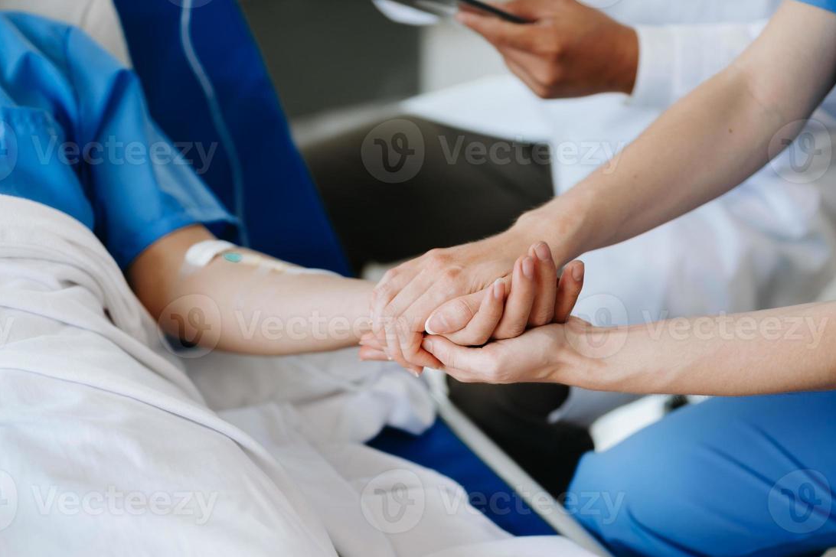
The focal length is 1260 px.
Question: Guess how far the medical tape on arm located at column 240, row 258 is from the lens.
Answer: ~88.0 cm

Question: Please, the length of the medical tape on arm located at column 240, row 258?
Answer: ~10.5 cm

